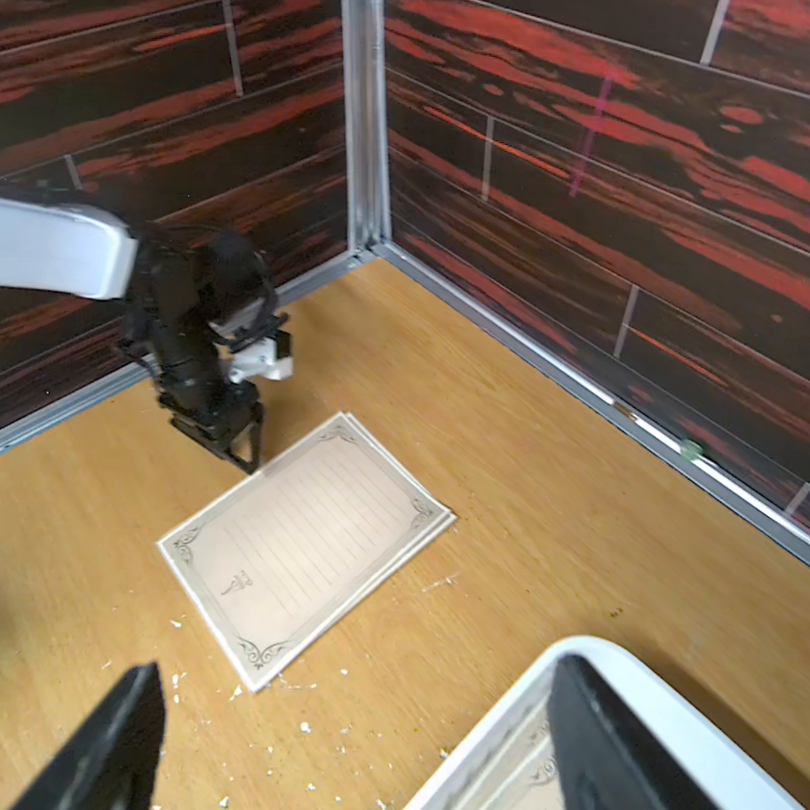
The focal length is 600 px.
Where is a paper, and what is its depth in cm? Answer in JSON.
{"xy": [291, 547], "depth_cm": 62.2}
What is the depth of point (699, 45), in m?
0.50
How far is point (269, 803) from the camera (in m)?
0.47
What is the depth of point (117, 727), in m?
0.08
